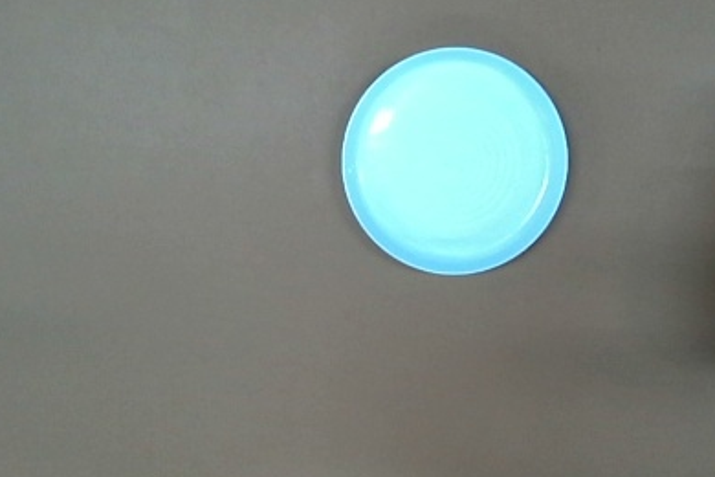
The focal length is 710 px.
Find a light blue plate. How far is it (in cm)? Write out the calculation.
Position in the image: (457, 149)
Edges: (455, 48), (455, 274)
Span in pixels = 274 - 48 = 226 px
Actual span ≈ 18.6 cm
Depth = focal length · actual span / span in pixels = 710 · 18.6 / 226 = 58.4 cm
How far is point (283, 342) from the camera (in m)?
0.633
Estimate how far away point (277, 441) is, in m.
0.646
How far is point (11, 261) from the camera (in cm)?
63.1
